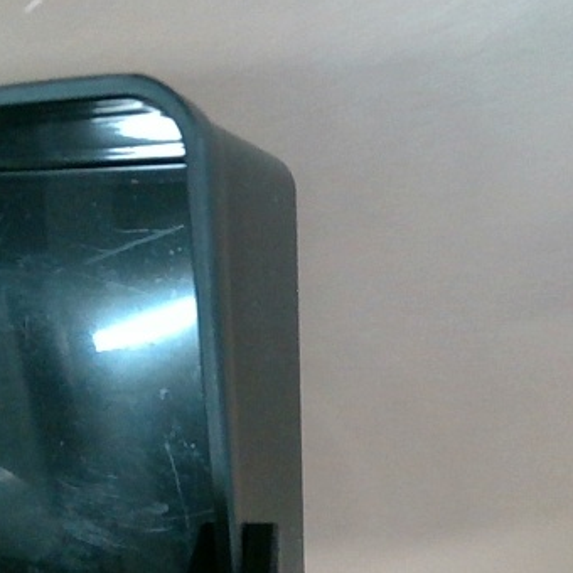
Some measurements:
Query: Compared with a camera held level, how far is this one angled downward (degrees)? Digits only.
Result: 75
